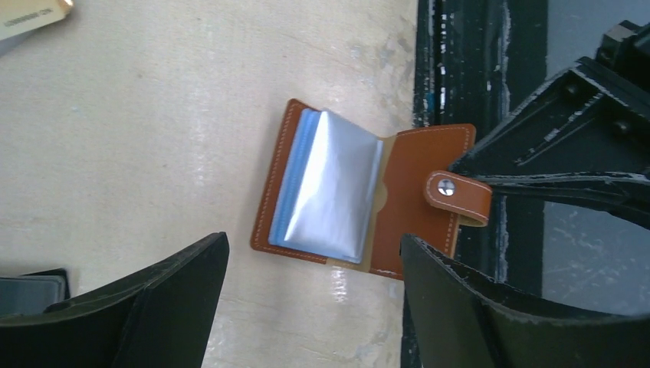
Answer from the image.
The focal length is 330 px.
Say the depth of the point at (158, 322). No need to be exact. Write numbers in words.
nine centimetres
Depth to the point at (107, 18), please. No need to be exact. Write numbers in words.
twenty-one centimetres
Let me know the depth of the point at (210, 123). No need to be exact. Write numbers in words.
twenty-three centimetres
does the camera sit more than 40 centimetres from the point at (101, 150)
Yes or no?
no
How much distance lies between the point at (107, 18) and the point at (259, 97), point to point? No need to be exact. Write numbers in words.
eleven centimetres
In the actual world, the point at (101, 150) is how far from the point at (210, 123)? No need to be exact. Write numbers in words.
seven centimetres
